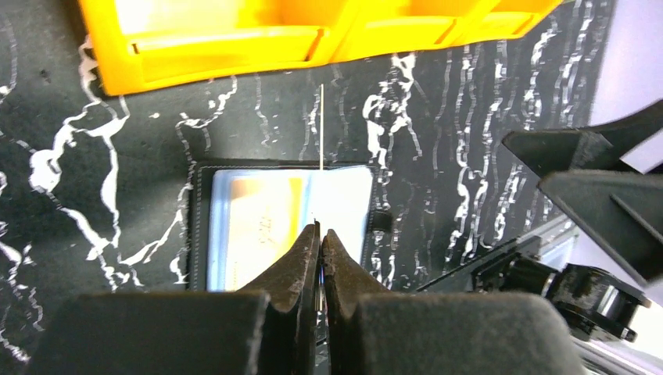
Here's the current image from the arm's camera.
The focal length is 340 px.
camera to the tan credit card distance pls
(in mm) Answer in JSON.
Answer: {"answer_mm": 227}
Tell me whether the tan credit card sits left of the fingers. Answer in JSON.
Answer: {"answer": true}
